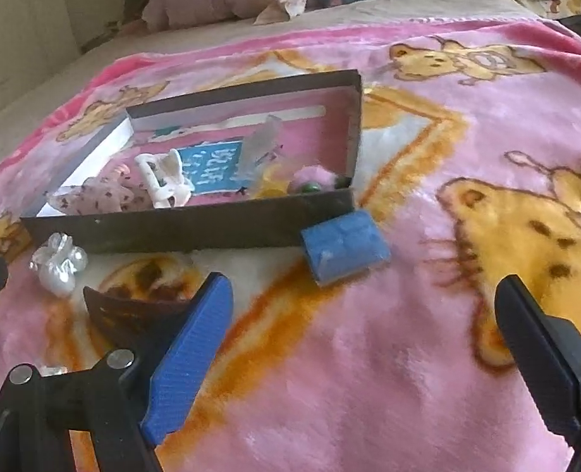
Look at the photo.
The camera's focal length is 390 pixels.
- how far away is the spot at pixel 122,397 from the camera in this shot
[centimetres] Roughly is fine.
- 7 cm
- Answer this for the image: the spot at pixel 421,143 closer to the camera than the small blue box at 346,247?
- No
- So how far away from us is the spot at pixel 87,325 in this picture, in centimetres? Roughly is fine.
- 23 cm
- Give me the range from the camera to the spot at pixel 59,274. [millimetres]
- 254 mm
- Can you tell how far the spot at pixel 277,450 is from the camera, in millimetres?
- 158 mm
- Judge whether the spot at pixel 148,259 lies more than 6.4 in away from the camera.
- Yes
